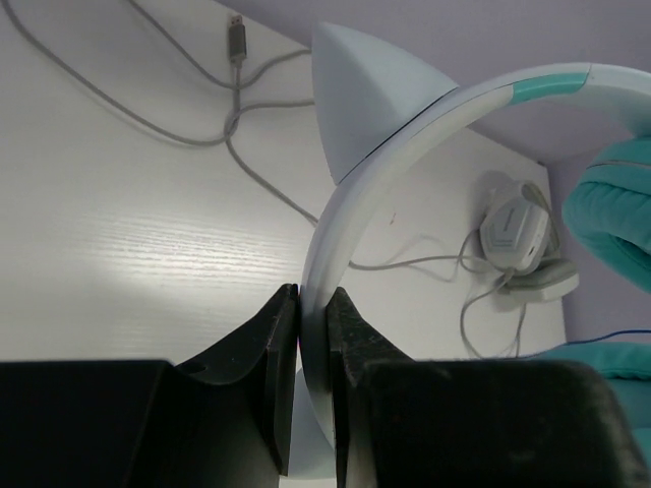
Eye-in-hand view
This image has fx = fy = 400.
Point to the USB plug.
[236, 40]
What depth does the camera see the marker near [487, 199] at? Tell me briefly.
I'd need a view that shows the marker, and this one doesn't.
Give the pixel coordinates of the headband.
[406, 132]
